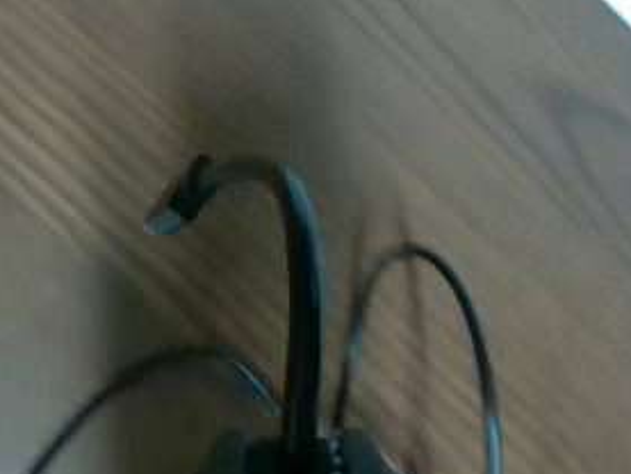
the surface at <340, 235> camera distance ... 36.0 cm
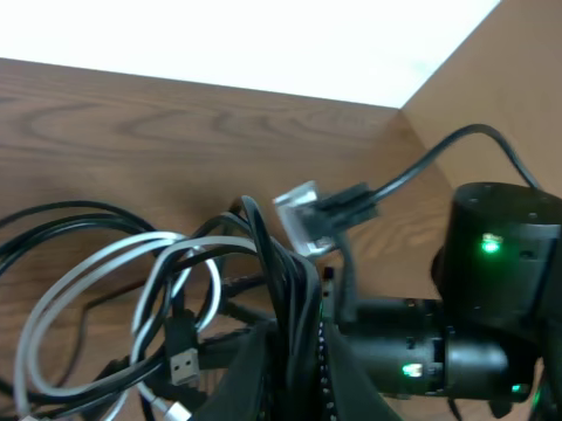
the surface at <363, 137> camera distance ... 78.1 cm
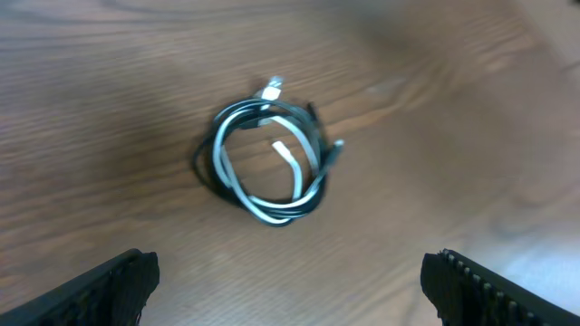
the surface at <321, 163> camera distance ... 31.2 cm
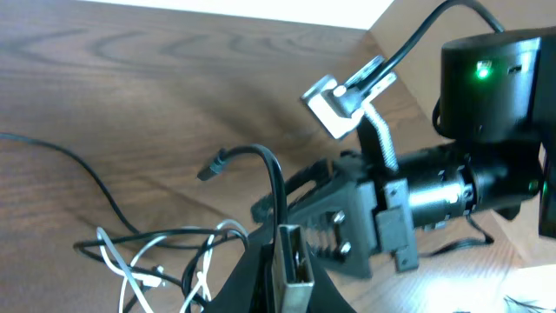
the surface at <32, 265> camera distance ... 27.3 cm
